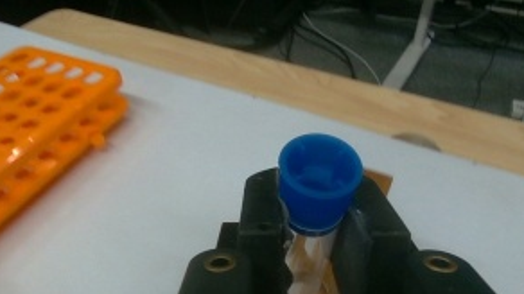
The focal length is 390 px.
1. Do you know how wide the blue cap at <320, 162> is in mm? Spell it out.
seventeen millimetres
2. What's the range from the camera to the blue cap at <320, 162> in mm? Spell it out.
ninety millimetres
